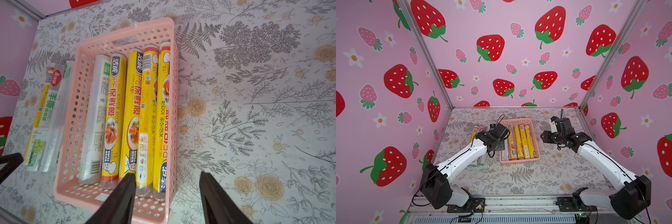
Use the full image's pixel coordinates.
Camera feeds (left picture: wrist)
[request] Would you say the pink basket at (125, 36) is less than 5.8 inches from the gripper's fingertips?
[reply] nope
